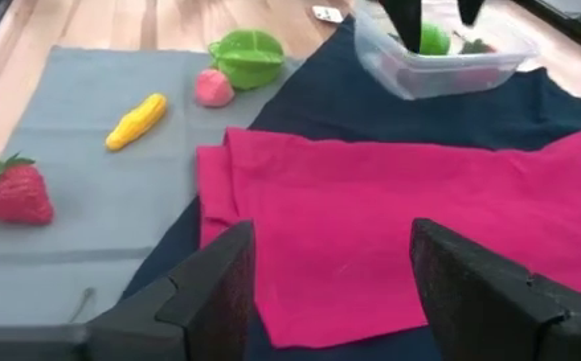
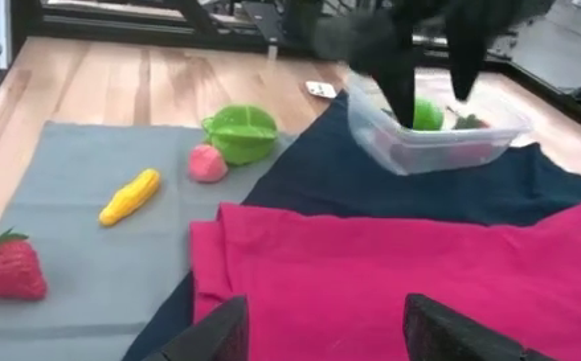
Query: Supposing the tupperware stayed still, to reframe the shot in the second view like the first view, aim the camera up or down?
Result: down
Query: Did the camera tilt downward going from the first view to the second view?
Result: no
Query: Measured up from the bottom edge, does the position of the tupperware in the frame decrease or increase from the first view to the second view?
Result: decrease
